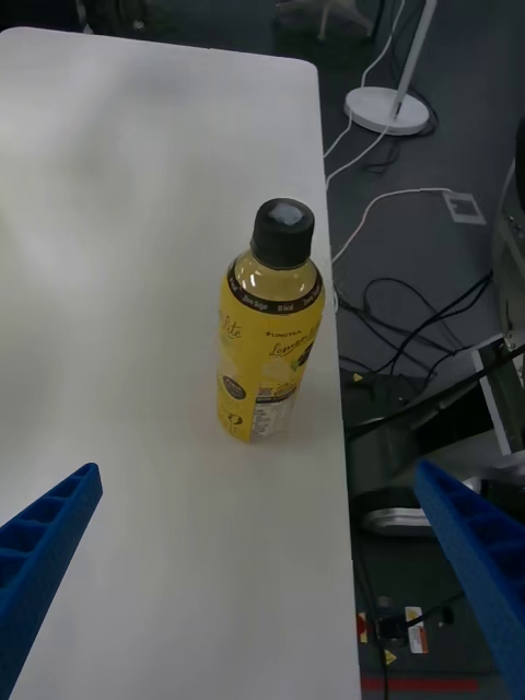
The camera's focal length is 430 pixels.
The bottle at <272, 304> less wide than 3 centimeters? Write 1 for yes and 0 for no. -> 0
